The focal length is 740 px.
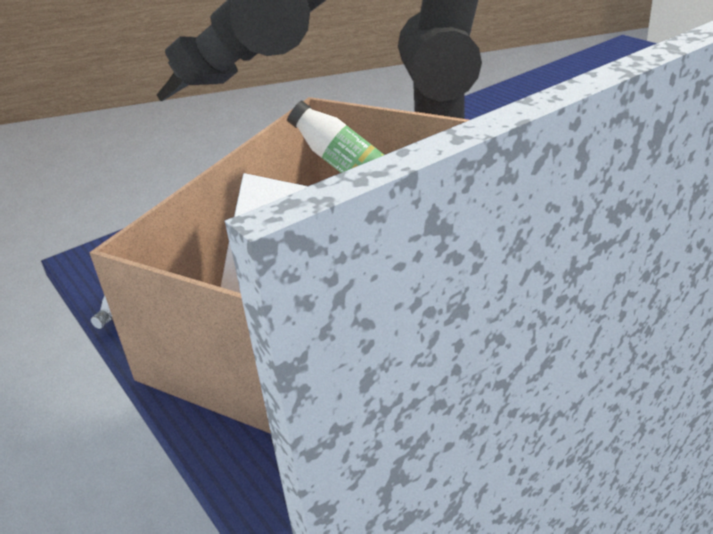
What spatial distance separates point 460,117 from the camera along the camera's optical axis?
1.113 meters

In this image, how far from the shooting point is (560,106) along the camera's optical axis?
1.119ft

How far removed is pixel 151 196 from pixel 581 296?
2.544 m

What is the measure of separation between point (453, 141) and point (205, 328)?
42.7 centimetres

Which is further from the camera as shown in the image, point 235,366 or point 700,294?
point 235,366

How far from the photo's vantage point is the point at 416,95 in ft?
3.622

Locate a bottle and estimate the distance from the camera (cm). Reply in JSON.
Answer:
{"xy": [331, 138], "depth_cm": 83.1}

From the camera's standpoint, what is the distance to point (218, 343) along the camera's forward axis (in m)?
0.692

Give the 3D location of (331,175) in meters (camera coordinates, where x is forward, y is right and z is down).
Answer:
(1.042, -0.036, -0.129)

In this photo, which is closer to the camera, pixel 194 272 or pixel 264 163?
pixel 194 272

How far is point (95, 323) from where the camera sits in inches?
34.41

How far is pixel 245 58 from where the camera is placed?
0.997 meters

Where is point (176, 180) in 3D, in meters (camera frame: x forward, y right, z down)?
(2.878, -0.699, -0.338)

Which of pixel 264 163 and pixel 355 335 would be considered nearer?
pixel 355 335

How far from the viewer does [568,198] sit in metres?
0.374

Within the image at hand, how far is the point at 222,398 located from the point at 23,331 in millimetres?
1657

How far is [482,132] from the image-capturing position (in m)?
0.326

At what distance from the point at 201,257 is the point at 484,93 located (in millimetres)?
740
